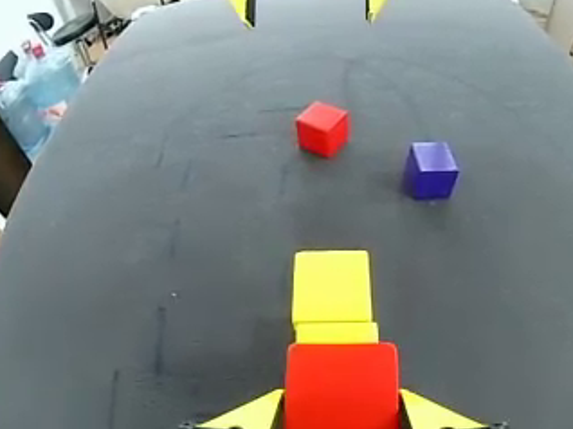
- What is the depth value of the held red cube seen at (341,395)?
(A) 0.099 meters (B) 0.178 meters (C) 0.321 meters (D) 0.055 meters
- A
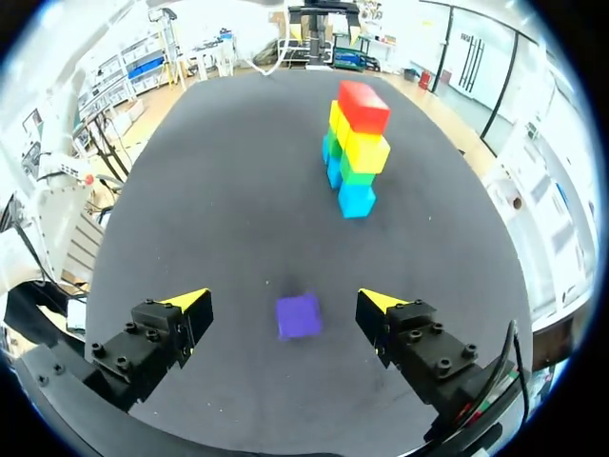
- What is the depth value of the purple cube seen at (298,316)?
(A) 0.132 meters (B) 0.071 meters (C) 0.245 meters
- A
